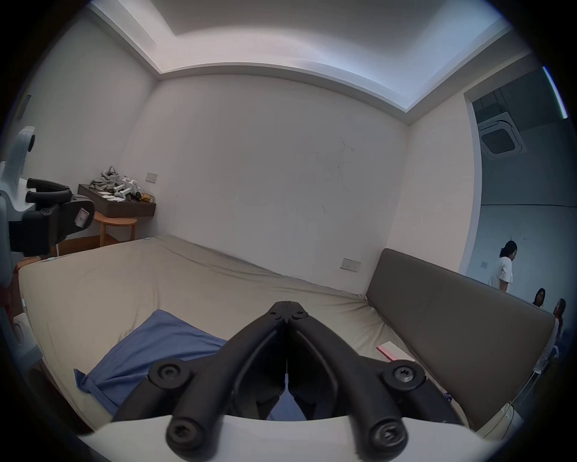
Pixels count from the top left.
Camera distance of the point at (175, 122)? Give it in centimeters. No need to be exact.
133

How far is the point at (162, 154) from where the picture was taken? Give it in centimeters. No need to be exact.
136

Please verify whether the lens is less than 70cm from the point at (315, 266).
No

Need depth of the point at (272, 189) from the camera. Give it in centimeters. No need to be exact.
139

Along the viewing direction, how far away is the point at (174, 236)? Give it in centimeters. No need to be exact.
143

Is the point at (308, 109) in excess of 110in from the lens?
No

